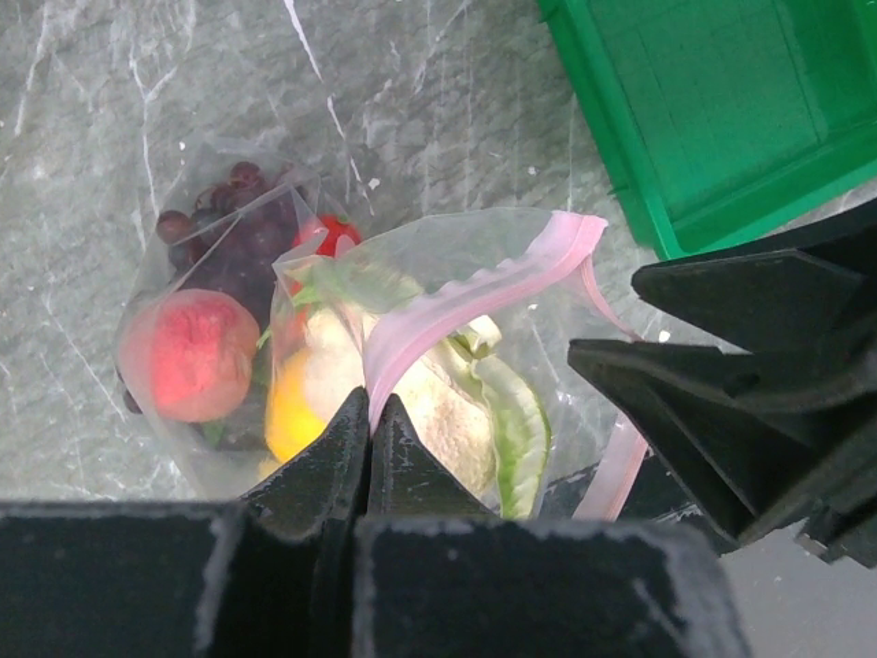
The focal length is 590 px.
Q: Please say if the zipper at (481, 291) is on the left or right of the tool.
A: It's right for the zipper at (481, 291).
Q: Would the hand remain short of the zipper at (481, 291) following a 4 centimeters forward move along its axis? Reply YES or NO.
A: NO
